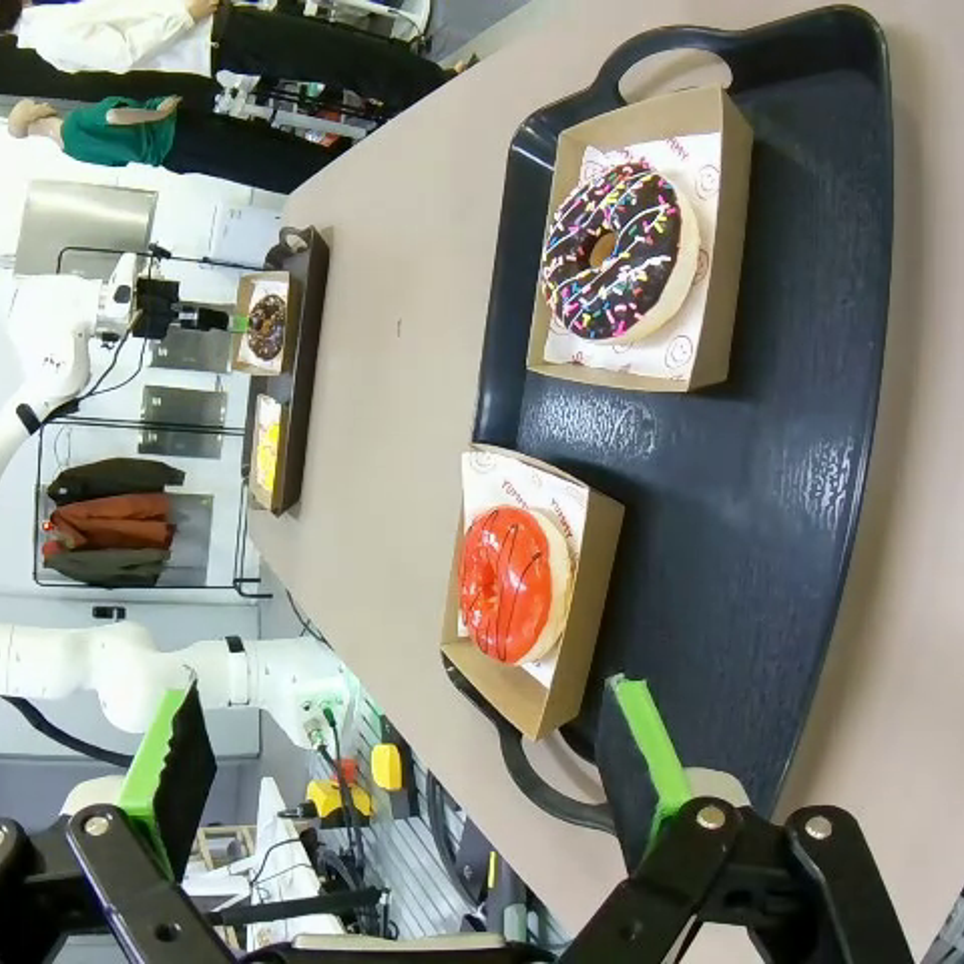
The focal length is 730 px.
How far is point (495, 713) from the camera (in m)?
0.443
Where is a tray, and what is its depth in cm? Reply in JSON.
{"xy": [736, 476], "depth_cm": 30.5}
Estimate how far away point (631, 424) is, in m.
0.373
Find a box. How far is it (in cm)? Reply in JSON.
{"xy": [681, 131], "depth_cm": 30.1}
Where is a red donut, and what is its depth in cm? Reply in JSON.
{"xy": [513, 571], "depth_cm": 41.8}
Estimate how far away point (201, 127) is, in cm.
261.6
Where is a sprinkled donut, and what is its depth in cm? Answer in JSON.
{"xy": [615, 300], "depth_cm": 33.2}
